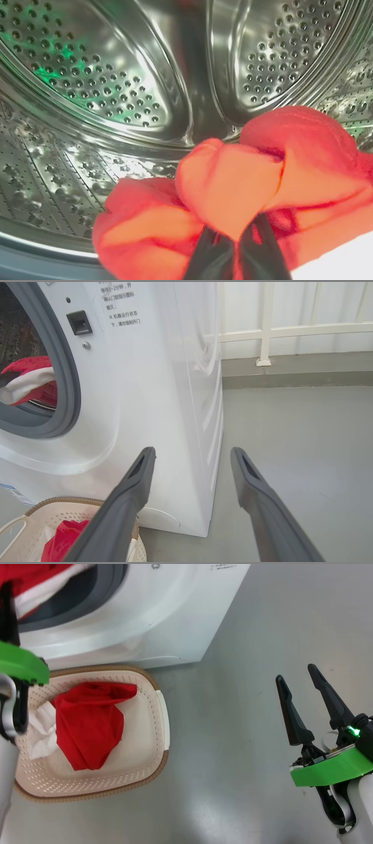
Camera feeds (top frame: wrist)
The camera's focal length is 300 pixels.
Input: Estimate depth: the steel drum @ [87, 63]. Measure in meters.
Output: 0.436 m
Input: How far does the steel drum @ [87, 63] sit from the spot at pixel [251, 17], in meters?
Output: 0.221 m
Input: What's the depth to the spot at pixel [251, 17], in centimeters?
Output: 39.0 cm
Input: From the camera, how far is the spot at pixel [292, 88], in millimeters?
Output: 427 mm
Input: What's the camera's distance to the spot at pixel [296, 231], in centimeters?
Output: 9.3 cm
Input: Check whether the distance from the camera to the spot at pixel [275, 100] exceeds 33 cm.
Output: yes
